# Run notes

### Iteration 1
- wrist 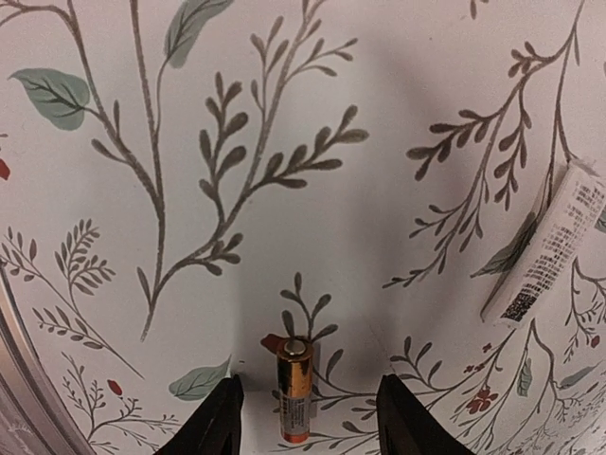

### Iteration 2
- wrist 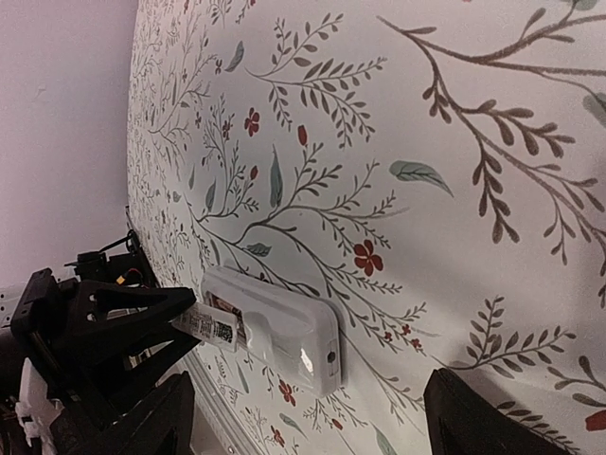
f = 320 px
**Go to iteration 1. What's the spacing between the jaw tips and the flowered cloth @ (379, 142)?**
~7.7 cm.

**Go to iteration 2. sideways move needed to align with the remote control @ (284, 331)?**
1.0 cm to the left.

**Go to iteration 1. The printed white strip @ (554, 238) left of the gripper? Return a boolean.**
False

